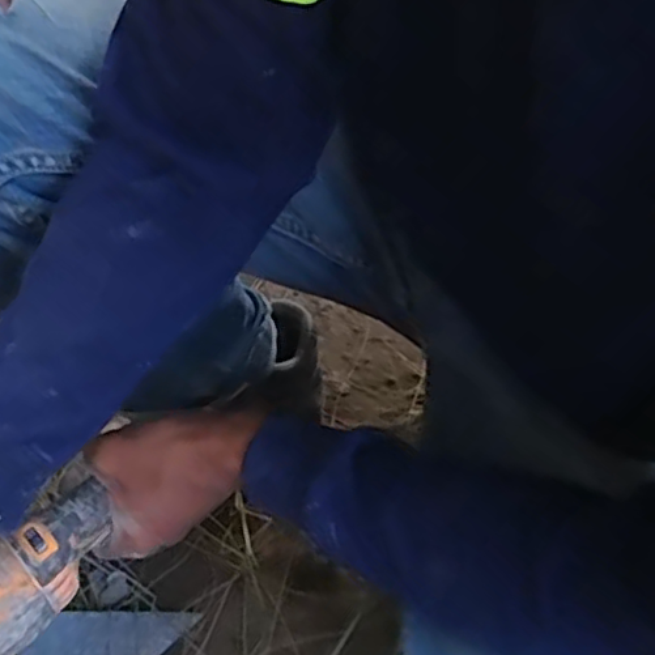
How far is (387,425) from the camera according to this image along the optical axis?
28.79 inches

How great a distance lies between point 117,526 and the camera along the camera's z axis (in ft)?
1.414

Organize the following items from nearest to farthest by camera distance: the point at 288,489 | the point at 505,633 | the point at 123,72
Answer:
the point at 505,633, the point at 123,72, the point at 288,489

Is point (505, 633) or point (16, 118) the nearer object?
point (505, 633)

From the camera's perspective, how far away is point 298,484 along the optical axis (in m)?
0.379

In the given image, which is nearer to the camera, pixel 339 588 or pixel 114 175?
pixel 114 175

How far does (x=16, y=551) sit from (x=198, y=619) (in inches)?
8.77

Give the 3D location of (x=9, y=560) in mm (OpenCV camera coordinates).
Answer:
(-176, 128, 398)

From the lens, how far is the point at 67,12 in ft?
1.198

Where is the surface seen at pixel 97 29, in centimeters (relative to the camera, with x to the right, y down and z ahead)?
(-12.0, -15.6, 37.7)

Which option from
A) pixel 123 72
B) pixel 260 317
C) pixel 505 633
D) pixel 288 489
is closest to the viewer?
pixel 505 633

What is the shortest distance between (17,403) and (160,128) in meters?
0.148

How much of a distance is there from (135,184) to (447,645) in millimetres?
253

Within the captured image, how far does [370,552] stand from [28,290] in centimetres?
20.9

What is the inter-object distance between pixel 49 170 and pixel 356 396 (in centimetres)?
45.3

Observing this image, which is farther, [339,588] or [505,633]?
[339,588]

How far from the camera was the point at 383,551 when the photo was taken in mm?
346

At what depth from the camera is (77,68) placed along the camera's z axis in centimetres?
37.2

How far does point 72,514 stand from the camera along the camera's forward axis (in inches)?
16.57

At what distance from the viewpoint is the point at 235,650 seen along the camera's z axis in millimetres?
589

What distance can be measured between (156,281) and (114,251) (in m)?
0.026

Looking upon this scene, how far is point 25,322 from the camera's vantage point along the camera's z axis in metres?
0.360

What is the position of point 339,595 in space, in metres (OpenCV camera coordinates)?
(0.008, 0.221, 0.627)
